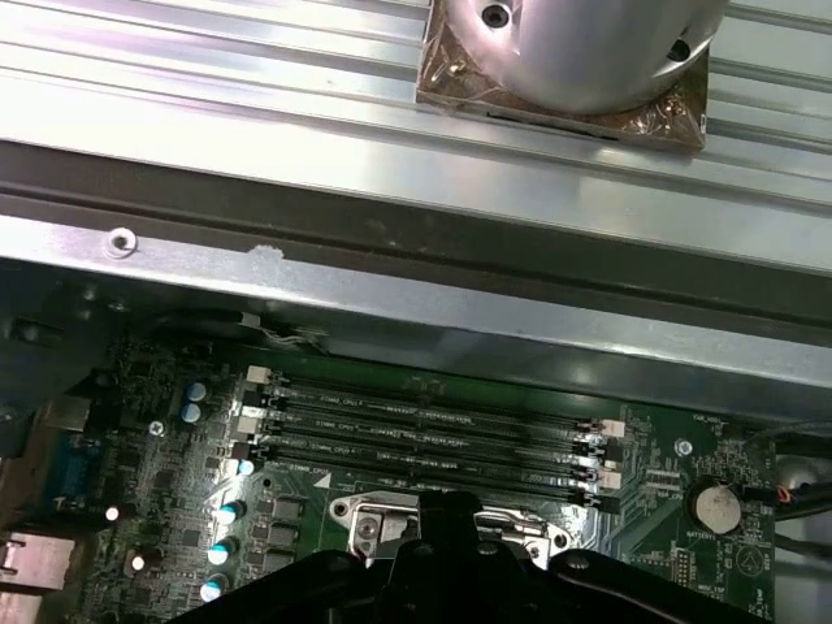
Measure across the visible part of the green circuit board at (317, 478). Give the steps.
True size ≈ 30.5 cm
Endpoints: (52, 481), (771, 475)
Size in pixels = √((771 - 52)² + (481 - 475)²) = 719 px
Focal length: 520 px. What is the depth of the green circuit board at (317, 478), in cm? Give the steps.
Depth = focal length · true size / size in pixels = 520 · 30.5 / 719 = 22.1 cm
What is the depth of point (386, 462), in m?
0.219
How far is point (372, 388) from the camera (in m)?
0.225
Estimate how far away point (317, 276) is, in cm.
8.2
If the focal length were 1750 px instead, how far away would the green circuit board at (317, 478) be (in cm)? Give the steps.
Depth = focal length · true size / size in pixels = 1750 · 30.5 / 719 = 74.2 cm
